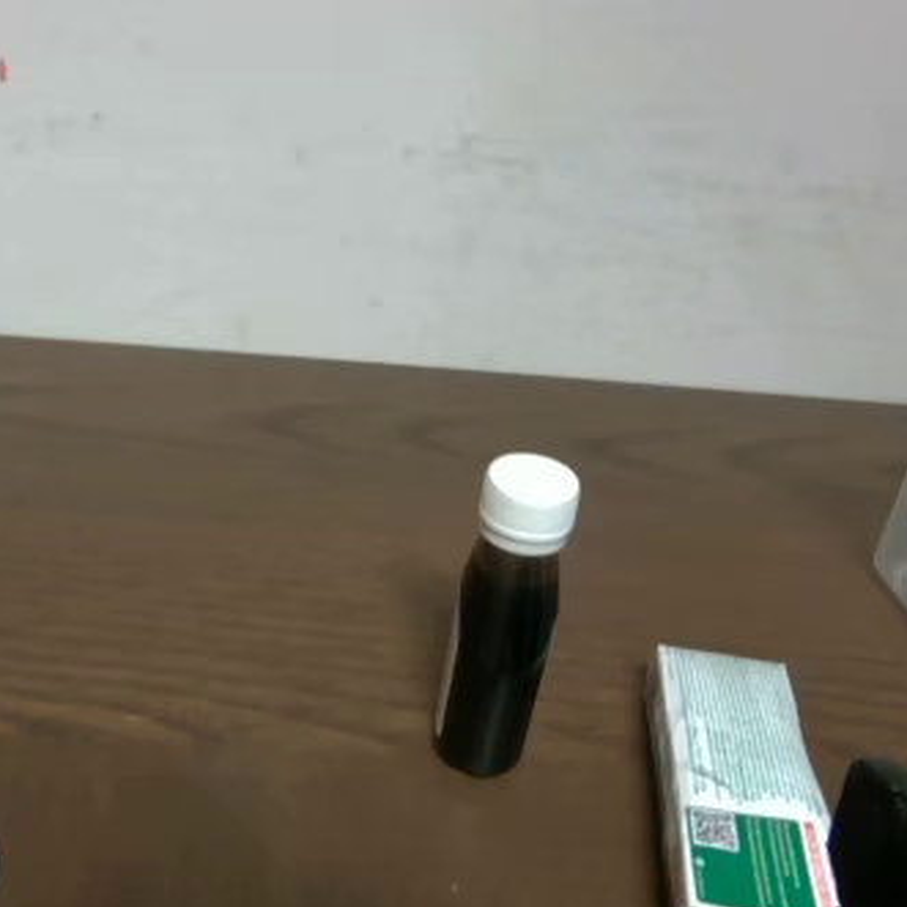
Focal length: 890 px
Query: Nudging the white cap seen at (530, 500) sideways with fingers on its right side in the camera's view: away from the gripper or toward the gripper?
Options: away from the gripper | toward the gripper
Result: toward the gripper
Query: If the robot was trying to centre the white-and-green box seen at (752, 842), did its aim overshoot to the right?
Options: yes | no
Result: no
